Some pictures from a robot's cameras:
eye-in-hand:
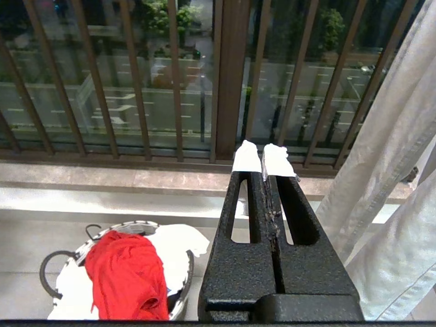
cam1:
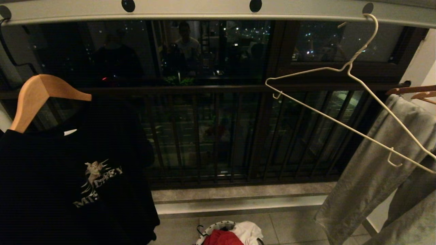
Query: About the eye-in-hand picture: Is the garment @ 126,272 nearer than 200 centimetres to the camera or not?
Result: yes
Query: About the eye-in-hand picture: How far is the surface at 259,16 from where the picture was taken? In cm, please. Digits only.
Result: 85.1
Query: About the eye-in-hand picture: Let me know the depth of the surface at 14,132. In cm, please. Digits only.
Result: 121.7
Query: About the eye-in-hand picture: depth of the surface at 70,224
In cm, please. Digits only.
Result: 141.1
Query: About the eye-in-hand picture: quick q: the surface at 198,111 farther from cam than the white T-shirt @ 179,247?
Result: yes
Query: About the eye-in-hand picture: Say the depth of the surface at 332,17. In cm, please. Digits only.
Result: 85.0
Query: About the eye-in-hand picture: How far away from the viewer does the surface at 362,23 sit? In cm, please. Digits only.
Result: 85.5
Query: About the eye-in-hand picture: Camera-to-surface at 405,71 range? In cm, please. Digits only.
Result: 49.6
